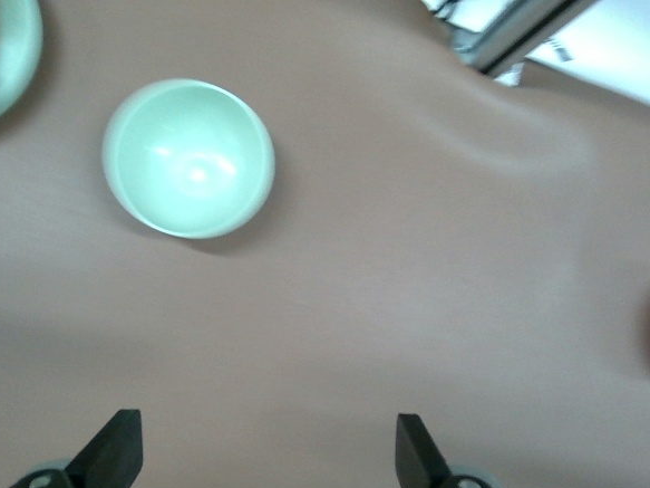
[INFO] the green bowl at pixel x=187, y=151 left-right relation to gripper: left
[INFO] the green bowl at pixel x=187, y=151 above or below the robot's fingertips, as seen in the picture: above
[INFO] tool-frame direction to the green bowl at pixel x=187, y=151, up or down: up
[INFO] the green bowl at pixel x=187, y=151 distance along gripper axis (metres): 0.262
